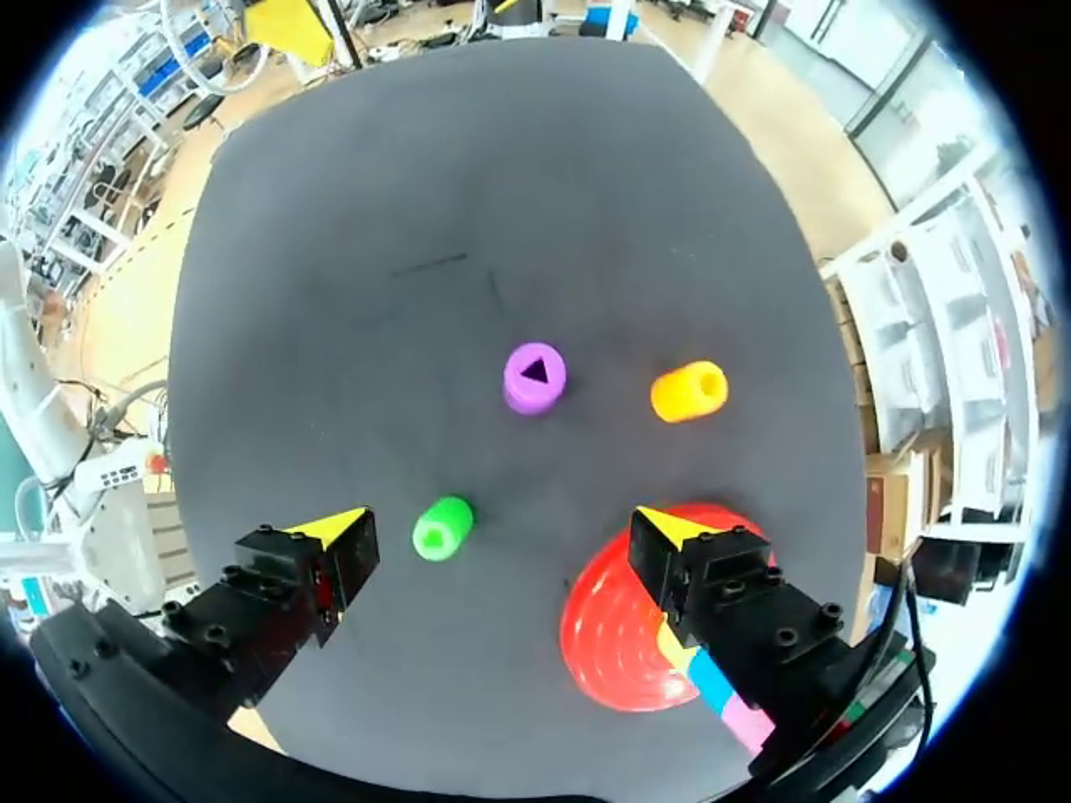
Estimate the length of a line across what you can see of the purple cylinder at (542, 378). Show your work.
Actual size ≈ 3.0 cm
Endpoints: (504, 378), (564, 378)
Size in the image = 564 - 504 = 60 px
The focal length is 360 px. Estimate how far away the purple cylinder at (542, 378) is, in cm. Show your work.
Distance = focal length × actual size / size in the image = 360 × 3.0 / 60 = 18.0 cm
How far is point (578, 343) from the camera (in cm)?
23.1
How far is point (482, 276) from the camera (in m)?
0.240
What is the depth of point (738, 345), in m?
0.228
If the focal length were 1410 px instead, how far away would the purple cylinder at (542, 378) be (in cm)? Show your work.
Distance = focal length × actual size / size in the image = 1410 × 3.0 / 60 = 70.5 cm
